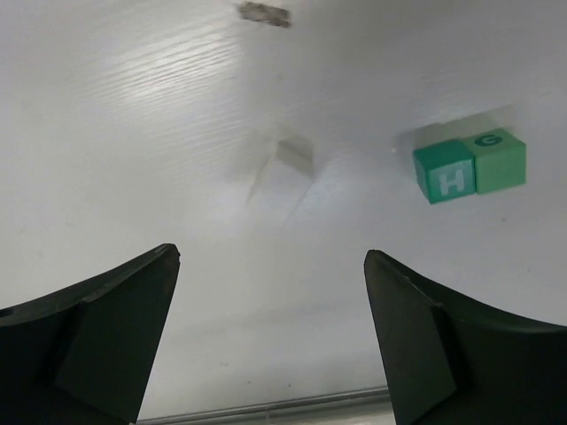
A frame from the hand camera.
The range from the camera to the teal cube @ 446,163 is 8.0 in.
The green cube @ 499,152 is positioned to the gripper's right.
The TCP must translate sideways to align with the teal cube @ 446,163, by 4.0 in to the right.
Along the tool axis, the green cube @ 499,152 sits beyond the tool tip by 2.8 in.
